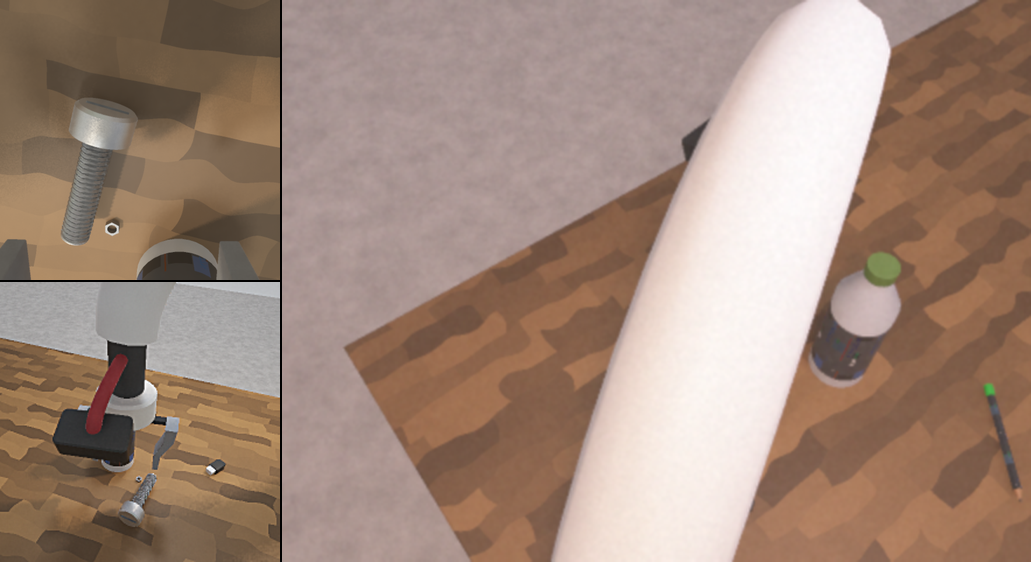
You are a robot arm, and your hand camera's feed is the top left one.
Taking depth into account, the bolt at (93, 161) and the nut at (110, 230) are 6.9 cm apart.
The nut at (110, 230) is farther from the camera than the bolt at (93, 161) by 4.4 cm.
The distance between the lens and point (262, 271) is 25.2 cm.
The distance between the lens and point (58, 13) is 20.1 cm.
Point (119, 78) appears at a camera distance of 21.1 cm.
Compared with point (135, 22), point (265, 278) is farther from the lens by 5.4 cm.
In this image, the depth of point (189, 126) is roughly 21.9 cm.
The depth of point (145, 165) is 22.9 cm.
